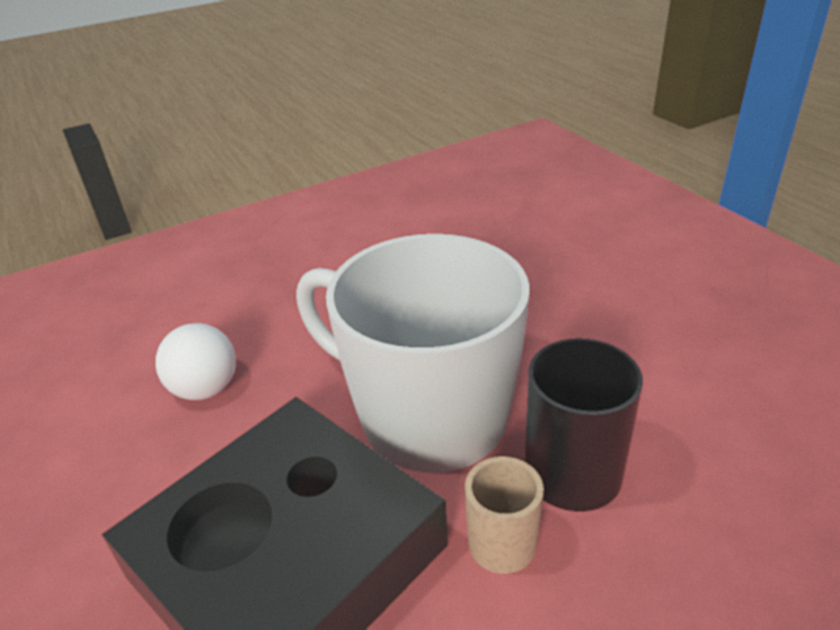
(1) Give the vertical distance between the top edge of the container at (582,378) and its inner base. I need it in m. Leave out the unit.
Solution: 0.07
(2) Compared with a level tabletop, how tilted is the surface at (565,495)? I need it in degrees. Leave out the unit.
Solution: 89
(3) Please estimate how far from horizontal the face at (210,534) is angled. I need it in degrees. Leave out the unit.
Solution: 0
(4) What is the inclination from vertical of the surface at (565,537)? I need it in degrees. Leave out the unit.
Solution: 90
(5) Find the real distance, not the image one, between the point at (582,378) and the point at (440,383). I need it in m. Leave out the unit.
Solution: 0.08
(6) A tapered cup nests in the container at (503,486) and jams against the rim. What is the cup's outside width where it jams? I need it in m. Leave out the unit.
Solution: 0.03
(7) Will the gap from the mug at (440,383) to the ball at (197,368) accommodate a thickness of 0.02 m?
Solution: Yes
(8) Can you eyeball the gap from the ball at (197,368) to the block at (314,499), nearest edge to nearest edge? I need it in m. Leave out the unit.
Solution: 0.06
